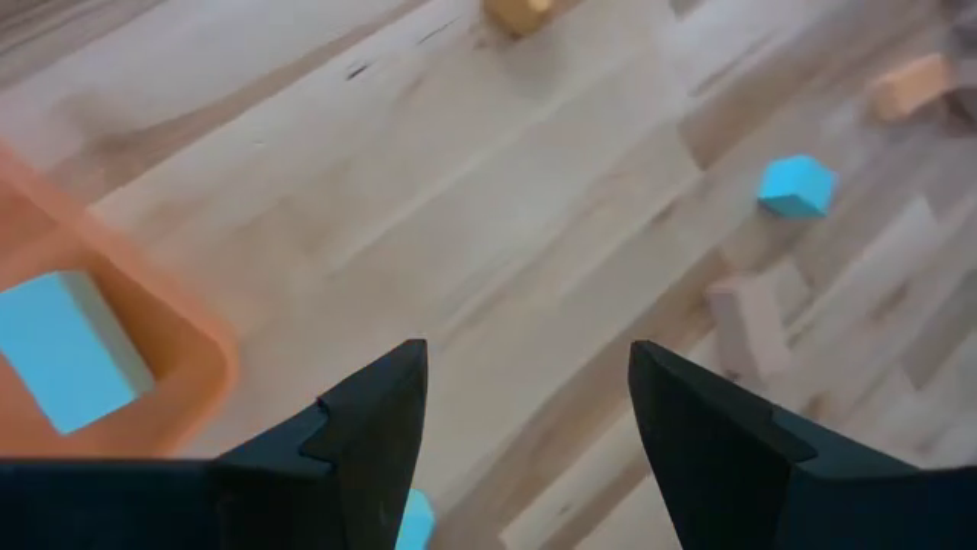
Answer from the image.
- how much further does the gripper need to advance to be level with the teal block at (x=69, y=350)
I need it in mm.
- ~78 mm
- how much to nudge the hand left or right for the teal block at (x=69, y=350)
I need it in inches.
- Left 7.1 in
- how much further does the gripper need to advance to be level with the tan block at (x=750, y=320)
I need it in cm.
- ~19.2 cm
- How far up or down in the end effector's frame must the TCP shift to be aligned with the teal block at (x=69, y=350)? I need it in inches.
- Down 1.5 in
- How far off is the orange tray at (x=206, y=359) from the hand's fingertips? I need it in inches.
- ~7.9 in
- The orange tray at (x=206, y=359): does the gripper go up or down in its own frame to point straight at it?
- Down
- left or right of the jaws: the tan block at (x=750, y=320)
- Right
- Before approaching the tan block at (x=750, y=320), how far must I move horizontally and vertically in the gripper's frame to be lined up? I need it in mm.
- Right 155 mm and down 77 mm
